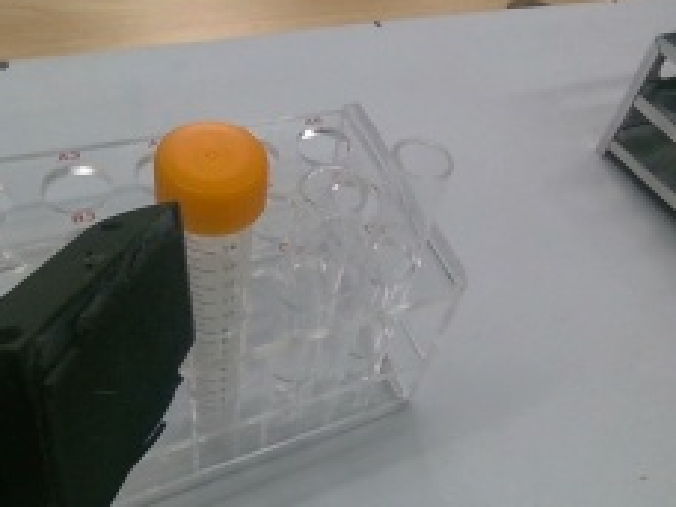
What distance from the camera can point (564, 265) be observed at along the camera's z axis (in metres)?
0.28

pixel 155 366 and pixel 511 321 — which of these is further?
pixel 511 321

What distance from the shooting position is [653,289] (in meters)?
0.28

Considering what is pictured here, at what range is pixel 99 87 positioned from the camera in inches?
12.36

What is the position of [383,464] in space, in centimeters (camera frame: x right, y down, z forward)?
(1.6, 6.9, 21.5)

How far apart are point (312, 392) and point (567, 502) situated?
0.09 m

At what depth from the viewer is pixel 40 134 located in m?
0.29

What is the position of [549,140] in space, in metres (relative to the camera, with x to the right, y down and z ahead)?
(0.114, -0.061, 0.334)

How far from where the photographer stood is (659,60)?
0.945 feet

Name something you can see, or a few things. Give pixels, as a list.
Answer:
- clear rack [354,297]

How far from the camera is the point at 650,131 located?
1.013ft

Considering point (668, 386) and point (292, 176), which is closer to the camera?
point (292, 176)

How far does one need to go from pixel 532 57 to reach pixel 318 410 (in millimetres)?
269

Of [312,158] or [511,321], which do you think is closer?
[312,158]

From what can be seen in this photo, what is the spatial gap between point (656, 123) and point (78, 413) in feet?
0.97

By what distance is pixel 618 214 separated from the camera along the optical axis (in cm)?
30.4

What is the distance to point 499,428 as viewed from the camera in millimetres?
227
